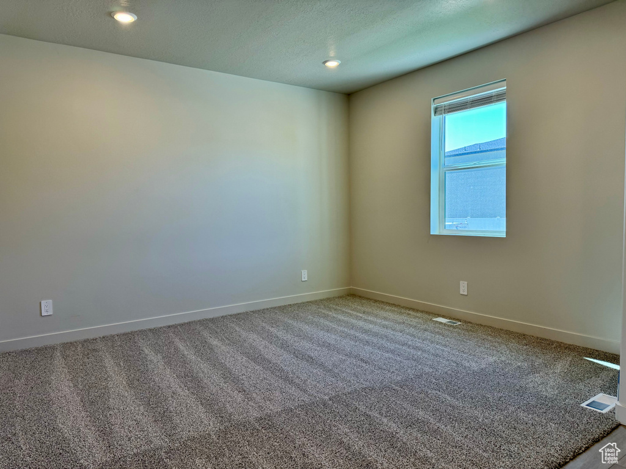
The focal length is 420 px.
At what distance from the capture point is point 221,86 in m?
4.08

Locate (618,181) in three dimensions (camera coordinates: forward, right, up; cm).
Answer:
(279, 202, 35)

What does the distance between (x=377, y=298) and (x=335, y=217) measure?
1.05m

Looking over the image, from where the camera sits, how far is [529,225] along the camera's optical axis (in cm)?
330

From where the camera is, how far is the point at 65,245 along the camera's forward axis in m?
3.36

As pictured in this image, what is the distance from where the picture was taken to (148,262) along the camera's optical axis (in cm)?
373

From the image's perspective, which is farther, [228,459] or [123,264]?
[123,264]

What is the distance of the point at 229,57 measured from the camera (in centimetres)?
364

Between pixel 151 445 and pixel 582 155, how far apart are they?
3.20 metres

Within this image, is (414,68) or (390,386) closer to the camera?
(390,386)

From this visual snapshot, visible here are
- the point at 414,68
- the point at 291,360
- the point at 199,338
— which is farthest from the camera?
the point at 414,68

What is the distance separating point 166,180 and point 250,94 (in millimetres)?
1242

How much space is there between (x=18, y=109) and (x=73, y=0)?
1046 mm

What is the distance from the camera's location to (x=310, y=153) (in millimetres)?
4699

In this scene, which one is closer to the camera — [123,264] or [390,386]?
[390,386]

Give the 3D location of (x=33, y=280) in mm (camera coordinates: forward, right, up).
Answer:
(3240, -2153, -355)

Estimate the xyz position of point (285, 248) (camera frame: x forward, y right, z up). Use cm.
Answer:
(454, -29, -16)

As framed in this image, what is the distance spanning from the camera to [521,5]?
277 cm

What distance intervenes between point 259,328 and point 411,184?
206 cm

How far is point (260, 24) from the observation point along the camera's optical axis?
3.00 meters

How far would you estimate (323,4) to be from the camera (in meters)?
2.73

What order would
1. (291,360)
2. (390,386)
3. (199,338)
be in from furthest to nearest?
(199,338)
(291,360)
(390,386)

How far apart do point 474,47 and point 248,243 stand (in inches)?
107
